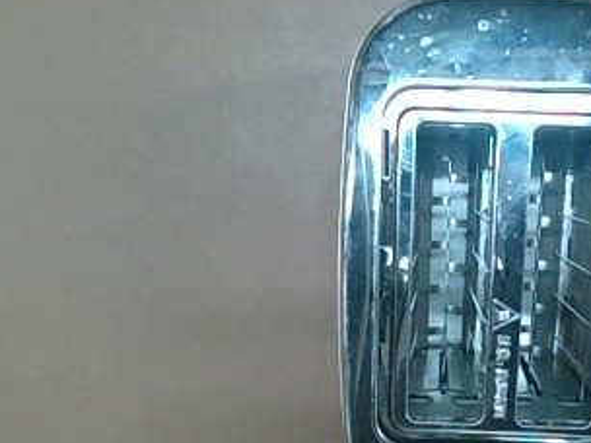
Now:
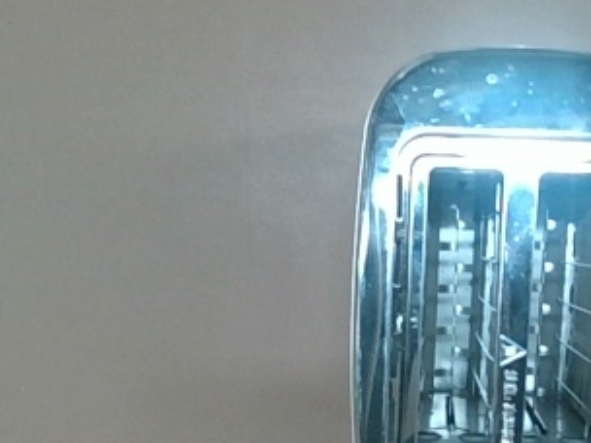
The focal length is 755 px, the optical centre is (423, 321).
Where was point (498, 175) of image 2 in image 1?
[491, 129]
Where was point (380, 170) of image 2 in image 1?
[365, 125]
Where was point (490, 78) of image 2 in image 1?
[482, 25]
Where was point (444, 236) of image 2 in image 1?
[436, 188]
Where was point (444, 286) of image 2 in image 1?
[436, 241]
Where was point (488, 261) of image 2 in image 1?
[482, 215]
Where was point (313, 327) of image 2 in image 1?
[304, 281]
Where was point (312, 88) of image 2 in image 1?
[296, 30]
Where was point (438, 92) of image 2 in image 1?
[426, 40]
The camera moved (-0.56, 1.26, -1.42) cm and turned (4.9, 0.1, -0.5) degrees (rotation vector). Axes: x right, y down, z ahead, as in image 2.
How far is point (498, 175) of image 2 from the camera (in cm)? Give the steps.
Same point in image 1: (491, 129)
Lens distortion: small
Without the rotation = (491, 129) rotated by (-4.9, -0.1, 0.5) degrees = (490, 197)
Parallax in y = 197 - 175 = 22 px
Pixels from centre = 197 - 321 = -124 px
Depth = (focal length * move down - pixels from centre * move ahead) / parallax = (755 * 1.26 - (-124) * (-1.42)) / 22 = (951.3 - 176.08) / 22 = 775.22 / 22 = 35.2 cm
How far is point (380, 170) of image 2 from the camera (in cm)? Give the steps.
Same point in image 1: (365, 125)
Lens distortion: small
Without the rotation = (365, 125) rotated by (-4.9, -0.1, 0.5) degrees = (366, 192)
Parallax in y = 192 - 170 = 22 px
Pixels from centre = 192 - 321 = -129 px
Depth = (focal length * move down - pixels from centre * move ahead) / parallax = (755 * 1.26 - (-129) * (-1.42)) / 22 = (951.3 - 183.18) / 22 = 768.12 / 22 = 34.9 cm
